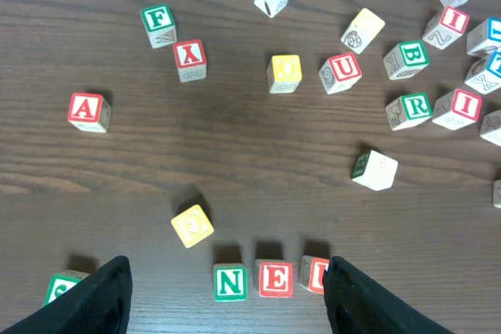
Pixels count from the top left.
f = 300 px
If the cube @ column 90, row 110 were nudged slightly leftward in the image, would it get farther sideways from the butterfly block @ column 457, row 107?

yes

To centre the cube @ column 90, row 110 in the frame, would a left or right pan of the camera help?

left

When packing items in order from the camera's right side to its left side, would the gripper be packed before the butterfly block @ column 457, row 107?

no

